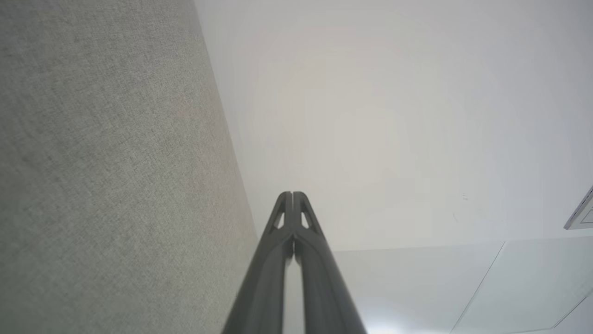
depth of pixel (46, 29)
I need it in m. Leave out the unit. 0.12
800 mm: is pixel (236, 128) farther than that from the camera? No.
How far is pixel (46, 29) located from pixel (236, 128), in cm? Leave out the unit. 44
